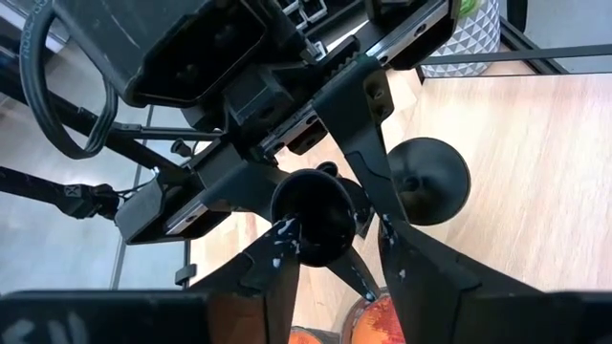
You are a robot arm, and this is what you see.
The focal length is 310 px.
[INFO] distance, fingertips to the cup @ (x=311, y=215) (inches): 0.4
